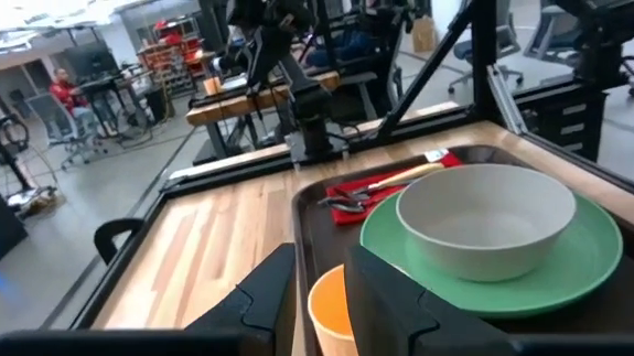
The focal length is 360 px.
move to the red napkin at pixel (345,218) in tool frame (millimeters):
right by 70; down by 159; forward by 412
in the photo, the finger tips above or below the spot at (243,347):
above
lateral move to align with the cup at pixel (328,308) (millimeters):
right by 20
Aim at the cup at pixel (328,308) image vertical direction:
down
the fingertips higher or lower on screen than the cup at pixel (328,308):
higher
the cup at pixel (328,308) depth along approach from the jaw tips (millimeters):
166
